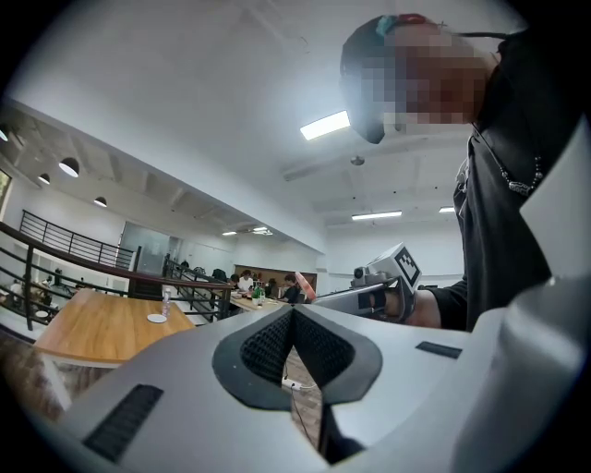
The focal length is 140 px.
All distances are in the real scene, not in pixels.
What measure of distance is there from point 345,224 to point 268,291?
3.57m

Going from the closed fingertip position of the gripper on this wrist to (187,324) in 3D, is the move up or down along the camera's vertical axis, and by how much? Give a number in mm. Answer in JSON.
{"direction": "down", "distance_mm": 610}

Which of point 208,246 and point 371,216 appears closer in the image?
point 371,216

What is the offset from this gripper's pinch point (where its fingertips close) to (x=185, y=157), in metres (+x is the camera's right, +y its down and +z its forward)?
(-1.256, -0.977, 1.141)

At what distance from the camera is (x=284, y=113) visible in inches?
63.62

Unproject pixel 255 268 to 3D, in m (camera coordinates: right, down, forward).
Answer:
(-1.608, 1.330, 5.761)

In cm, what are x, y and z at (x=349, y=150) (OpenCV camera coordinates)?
(92.6, -143.5, 199.6)

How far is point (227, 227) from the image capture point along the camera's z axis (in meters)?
6.37

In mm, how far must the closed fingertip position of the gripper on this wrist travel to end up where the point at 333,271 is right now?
4222

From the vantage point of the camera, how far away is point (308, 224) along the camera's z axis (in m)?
3.53

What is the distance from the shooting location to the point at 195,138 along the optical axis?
133.1cm

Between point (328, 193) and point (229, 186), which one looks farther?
point (328, 193)

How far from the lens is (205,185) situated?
146.6cm

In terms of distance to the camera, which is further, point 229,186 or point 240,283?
point 240,283

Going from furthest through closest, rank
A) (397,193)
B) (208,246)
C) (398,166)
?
(208,246) → (397,193) → (398,166)

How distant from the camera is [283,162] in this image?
8.196 feet

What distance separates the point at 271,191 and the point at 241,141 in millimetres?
983

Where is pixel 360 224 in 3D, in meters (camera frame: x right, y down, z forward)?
(2.029, -0.396, 3.964)

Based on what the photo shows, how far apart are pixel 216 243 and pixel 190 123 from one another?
5.74 metres

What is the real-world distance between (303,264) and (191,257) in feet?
16.02

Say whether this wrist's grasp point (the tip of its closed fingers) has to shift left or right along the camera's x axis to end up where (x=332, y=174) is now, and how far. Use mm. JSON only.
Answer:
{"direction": "right", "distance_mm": 780}

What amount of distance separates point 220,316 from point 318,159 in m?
2.91

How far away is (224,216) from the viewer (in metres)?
5.27

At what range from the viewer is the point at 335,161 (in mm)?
2172

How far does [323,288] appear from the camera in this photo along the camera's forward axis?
4124 mm

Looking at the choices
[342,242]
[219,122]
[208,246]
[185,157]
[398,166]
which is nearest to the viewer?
[185,157]

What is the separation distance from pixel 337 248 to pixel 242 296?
3059 mm
